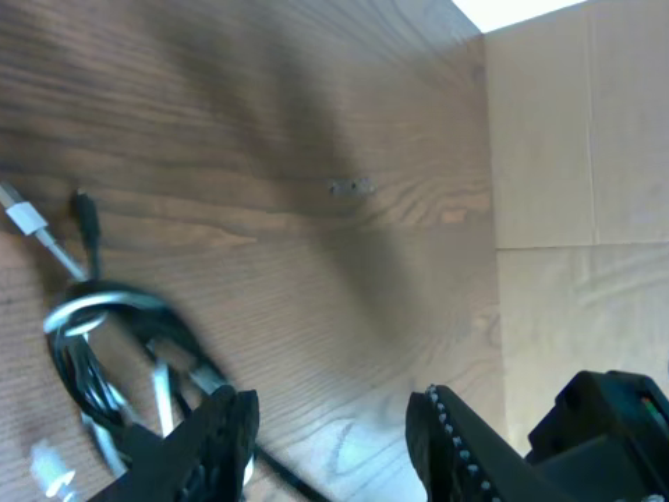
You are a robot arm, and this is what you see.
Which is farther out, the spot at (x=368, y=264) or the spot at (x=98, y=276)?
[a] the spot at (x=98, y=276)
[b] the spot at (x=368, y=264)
[b]
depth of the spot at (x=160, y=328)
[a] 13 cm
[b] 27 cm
[b]
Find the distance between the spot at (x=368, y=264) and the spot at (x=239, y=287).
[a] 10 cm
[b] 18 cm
[b]
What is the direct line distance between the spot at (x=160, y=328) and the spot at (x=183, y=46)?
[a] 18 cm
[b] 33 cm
[a]
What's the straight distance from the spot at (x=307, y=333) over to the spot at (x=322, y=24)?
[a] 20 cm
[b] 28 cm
[b]
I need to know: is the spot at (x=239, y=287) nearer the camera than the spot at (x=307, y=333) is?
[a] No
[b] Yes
[b]
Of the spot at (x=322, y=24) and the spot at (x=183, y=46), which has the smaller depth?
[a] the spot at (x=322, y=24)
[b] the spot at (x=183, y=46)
[b]
